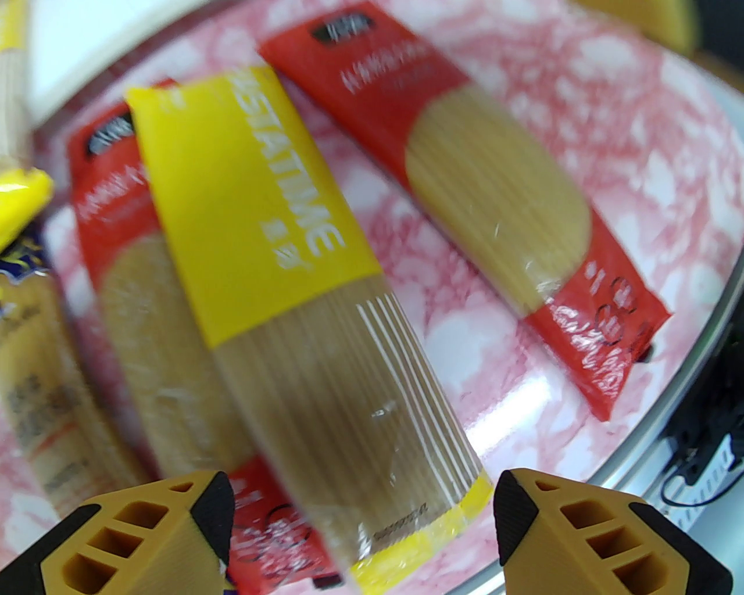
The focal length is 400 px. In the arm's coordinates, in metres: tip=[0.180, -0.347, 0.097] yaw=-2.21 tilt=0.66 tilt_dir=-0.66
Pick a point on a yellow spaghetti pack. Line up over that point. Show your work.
Yellow spaghetti pack: at (324, 364)
Going straight down, the gripper lands at: (338, 444)
Error right in the picture ≈ -0.005 m
Error up in the picture ≈ 0.031 m
Picture right, in the arm's axes = (cos(yaw), sin(yaw)) = (cos(-2.21), sin(-2.21)) = (-0.597, -0.803)
Picture up, in the arm's axes = (-sin(yaw), cos(yaw)) = (0.803, -0.597)
Move = error right × picture right + error up × picture up = -0.005 × (-0.597, -0.803) + 0.031 × (0.803, -0.597) = (0.028, -0.014) m
Target = tip + move = (0.180, -0.347) + (0.028, -0.014) = (0.208, -0.361) m
Length of the move = √(0.028² + (-0.014)²) = 0.031 m
Already lined up (within 0.02 m)? 0.031 ≥ 0.02, so no
